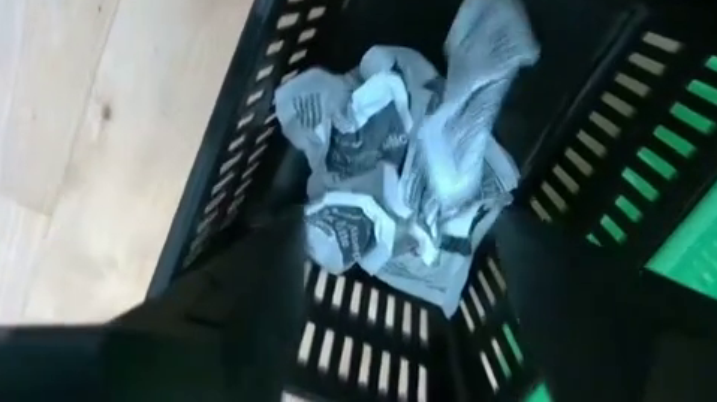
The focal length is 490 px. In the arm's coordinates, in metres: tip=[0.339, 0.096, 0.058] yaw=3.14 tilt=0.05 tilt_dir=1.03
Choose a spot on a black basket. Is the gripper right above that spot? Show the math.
Black basket: pixel (675, 0)
Where the gripper would land: (394, 167)
Error right in the picture ≈ 0.072 m
Error up in the picture ≈ 0.045 m
Picture right, in the arm's axes = (cos(yaw), sin(yaw)) = (cos(3.14), sin(3.14)) = (-1.000, 0.002)
Picture up, in the arm's axes = (-sin(yaw), cos(yaw)) = (-0.002, -1.000)
Move = error right × picture right + error up × picture up = 0.072 × (-1.000, 0.002) + 0.045 × (-0.002, -1.000) = (-0.072, -0.045) m
Target = tip + move = (0.339, 0.096) + (-0.072, -0.045) = (0.267, 0.051) m
Length of the move = √((-0.072)² + (-0.045)²) = 0.085 m
Lined up (within 0.02 m)? 0.085 ≥ 0.02, so no
